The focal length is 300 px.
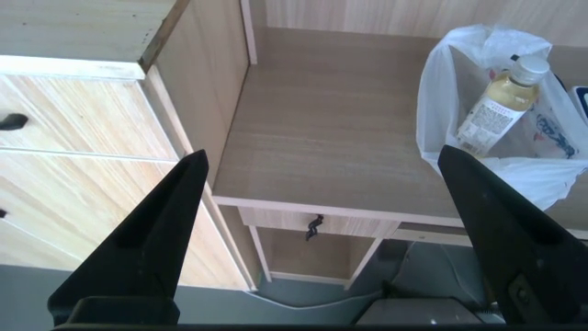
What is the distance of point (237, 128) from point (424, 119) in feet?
1.028

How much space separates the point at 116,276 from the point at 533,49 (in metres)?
0.622

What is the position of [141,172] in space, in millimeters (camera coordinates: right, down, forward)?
(-193, -1, 402)

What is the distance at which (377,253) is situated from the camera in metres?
1.104

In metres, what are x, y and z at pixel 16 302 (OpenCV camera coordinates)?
(-0.912, 0.427, 1.044)

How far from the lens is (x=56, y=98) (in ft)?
0.985

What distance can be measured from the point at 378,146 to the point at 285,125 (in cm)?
16.5

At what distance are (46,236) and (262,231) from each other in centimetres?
47.4

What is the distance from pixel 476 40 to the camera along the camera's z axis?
19.62 inches

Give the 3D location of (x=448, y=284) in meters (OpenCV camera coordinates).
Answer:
(0.534, 0.376, 1.044)

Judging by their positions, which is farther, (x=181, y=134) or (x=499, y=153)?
(x=499, y=153)

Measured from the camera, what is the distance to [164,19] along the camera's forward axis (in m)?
0.289

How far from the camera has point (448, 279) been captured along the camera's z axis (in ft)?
3.450

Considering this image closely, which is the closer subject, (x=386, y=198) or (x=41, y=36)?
(x=41, y=36)

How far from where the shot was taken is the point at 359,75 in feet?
2.044

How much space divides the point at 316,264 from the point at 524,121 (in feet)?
2.204

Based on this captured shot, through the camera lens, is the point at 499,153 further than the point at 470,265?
No

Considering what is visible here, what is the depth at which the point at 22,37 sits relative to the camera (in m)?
0.273

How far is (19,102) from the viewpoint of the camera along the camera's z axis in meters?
0.310

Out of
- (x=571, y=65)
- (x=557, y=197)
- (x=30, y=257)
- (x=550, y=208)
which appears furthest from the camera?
(x=30, y=257)

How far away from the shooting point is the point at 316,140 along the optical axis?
528 mm

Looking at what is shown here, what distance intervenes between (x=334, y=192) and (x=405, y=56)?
15.03 inches

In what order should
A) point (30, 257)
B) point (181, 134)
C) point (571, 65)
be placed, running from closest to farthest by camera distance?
point (181, 134)
point (571, 65)
point (30, 257)
